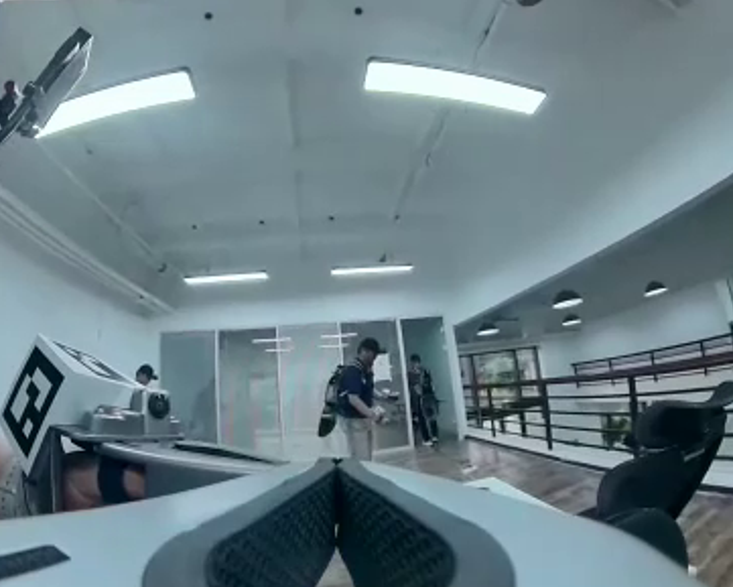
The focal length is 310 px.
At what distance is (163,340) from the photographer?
4.645m

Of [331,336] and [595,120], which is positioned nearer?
[595,120]

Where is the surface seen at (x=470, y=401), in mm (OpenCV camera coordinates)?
(1965, 1999, 5451)

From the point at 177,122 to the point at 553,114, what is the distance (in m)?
3.728

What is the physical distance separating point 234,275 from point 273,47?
293.5cm

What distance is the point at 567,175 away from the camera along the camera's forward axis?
2.988 m

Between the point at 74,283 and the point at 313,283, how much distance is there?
375.1 cm

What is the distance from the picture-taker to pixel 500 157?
350.5cm

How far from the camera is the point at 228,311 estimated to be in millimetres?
5019

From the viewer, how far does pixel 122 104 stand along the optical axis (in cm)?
127.8

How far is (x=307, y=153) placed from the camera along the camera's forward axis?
3.212m

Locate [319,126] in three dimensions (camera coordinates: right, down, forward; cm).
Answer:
(-44.9, -169.1, 287.2)

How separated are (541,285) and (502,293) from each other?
75.3 cm

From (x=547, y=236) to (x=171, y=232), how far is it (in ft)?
17.066

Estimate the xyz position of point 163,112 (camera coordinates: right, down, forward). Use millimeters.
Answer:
(-1835, -1705, 2257)

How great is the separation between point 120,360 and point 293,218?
3.380m

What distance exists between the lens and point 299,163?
3.343m

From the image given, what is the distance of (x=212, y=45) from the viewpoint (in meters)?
1.801

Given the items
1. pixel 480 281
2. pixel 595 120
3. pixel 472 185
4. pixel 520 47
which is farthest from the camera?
pixel 480 281

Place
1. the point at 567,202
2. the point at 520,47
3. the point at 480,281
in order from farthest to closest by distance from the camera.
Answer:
the point at 480,281
the point at 567,202
the point at 520,47

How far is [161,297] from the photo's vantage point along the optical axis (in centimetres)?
476.2

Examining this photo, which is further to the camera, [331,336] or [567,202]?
[331,336]

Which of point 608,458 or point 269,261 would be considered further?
point 269,261
